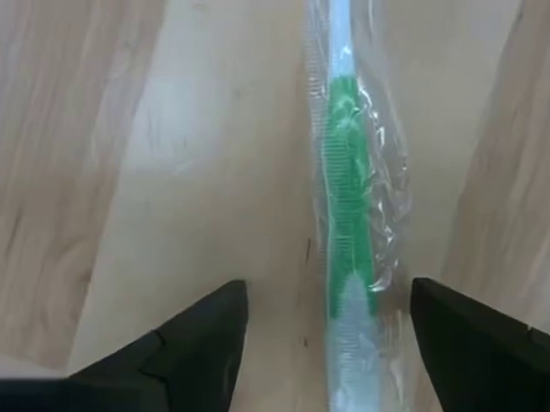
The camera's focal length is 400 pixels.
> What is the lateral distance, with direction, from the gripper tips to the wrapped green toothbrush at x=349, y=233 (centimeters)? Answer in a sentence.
Lining my fingers up with the wrapped green toothbrush at x=349, y=233 takes a sideways move of 0.3cm to the right.
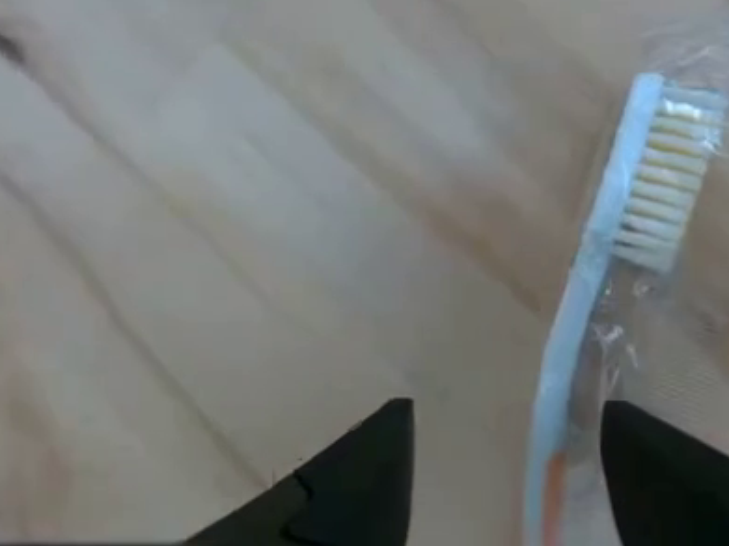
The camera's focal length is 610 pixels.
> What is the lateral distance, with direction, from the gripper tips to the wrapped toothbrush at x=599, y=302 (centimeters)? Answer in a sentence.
Lining my fingers up with the wrapped toothbrush at x=599, y=302 takes a sideways move of 1.7cm to the right.
